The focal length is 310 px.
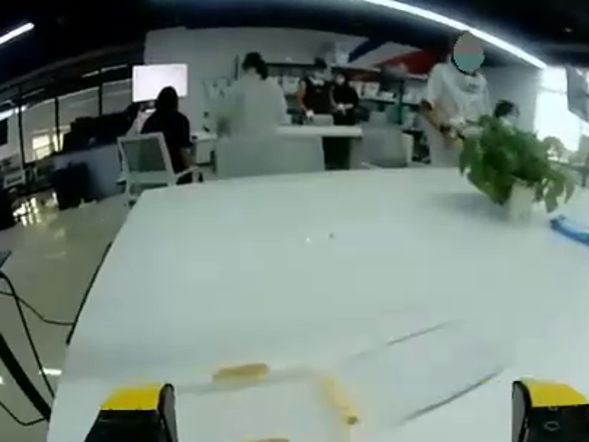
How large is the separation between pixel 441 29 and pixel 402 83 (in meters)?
1.75

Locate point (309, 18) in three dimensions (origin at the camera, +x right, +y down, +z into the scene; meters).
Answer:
(0.099, -3.345, 4.302)

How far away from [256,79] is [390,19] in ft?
11.78

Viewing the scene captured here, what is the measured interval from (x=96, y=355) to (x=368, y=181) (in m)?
1.04

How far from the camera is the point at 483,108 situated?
157.2 centimetres

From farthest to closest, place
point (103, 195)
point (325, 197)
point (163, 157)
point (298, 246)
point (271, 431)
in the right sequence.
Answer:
point (103, 195), point (163, 157), point (325, 197), point (298, 246), point (271, 431)

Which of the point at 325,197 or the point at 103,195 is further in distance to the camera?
the point at 103,195

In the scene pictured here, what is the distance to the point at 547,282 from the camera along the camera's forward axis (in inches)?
17.42

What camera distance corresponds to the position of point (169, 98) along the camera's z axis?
7.174 ft

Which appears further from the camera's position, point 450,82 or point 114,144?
point 114,144

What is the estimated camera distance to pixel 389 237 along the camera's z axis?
65.5cm

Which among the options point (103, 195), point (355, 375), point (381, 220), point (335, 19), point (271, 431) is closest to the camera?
point (271, 431)

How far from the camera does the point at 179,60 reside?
412.7cm

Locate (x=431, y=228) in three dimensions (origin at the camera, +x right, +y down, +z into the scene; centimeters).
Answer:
(33.0, 1.7, 69.9)

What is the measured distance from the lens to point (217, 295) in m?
0.47

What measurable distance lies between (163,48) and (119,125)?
134.5cm

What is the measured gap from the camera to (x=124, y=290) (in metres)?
0.48

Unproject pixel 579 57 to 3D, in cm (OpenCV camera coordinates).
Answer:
(431.4, -280.4, 276.5)

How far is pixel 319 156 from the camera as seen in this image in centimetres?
132.2

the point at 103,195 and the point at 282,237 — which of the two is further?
the point at 103,195

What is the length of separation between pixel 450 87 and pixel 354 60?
3987mm

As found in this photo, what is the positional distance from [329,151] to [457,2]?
116.24 inches

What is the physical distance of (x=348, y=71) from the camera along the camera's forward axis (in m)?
4.73
